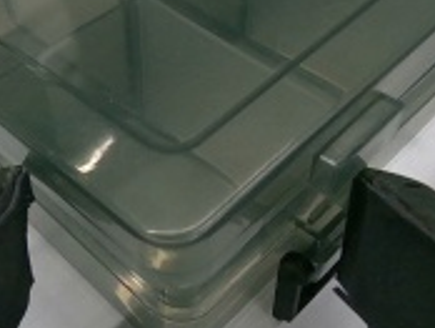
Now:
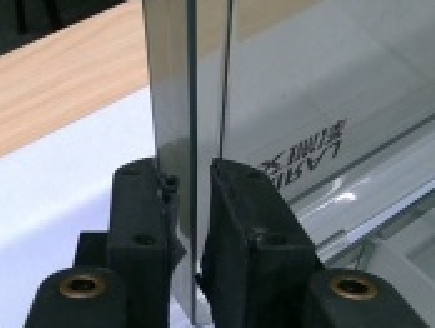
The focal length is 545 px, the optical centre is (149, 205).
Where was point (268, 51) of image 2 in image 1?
out of view
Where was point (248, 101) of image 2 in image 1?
out of view
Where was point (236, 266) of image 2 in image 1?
on the gripper
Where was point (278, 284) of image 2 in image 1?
on the gripper
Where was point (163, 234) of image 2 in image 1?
on the gripper
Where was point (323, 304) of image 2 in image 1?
on the gripper
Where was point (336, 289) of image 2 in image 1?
on the gripper
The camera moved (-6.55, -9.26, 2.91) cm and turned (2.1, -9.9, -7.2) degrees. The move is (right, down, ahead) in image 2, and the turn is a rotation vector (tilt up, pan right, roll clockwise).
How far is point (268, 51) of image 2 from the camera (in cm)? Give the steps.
In image 1: out of view, so can't triangulate
Estimated depth ≈ 9.6 cm
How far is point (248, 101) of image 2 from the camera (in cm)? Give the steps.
In image 1: out of view, so can't triangulate
Estimated depth ≈ 9.9 cm
